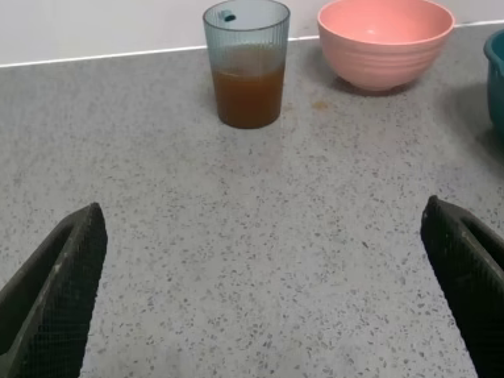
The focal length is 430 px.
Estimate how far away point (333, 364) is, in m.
0.27
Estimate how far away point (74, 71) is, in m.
0.59
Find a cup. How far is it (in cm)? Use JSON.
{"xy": [246, 62], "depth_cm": 40.2}
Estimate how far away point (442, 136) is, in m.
0.43
